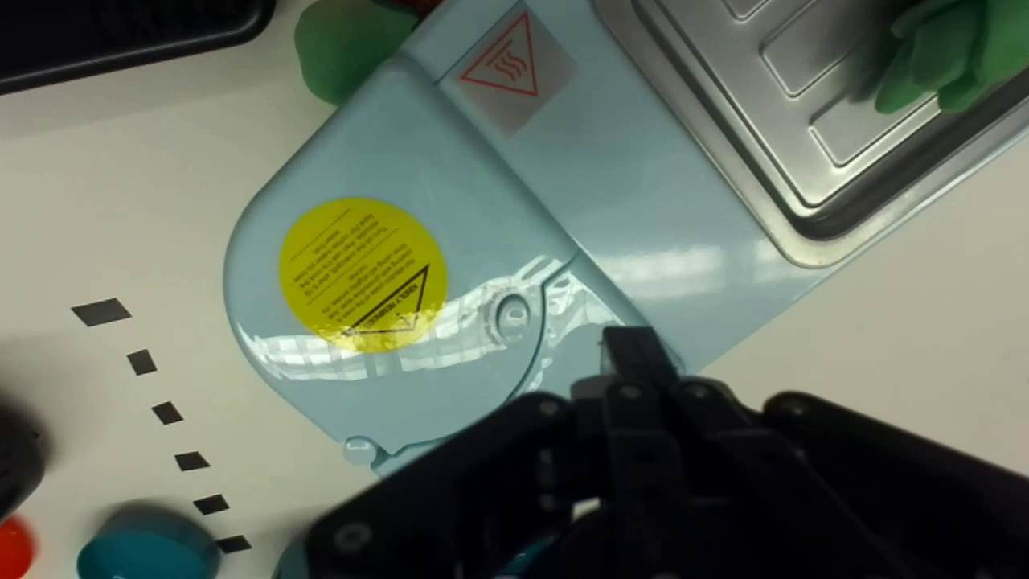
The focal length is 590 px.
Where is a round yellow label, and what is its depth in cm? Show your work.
Pixel: (362, 268)
Edge pixels: (279, 275), (446, 275)
Size in the image = 446 - 279 = 167 px
Physical size ≈ 6.4 cm
Distance from the camera = focal length × physical size / size in the image = 590 × 6.4 / 167 = 22.6 cm
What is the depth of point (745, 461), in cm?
9.7
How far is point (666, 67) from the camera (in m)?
0.206
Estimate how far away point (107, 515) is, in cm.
55.1
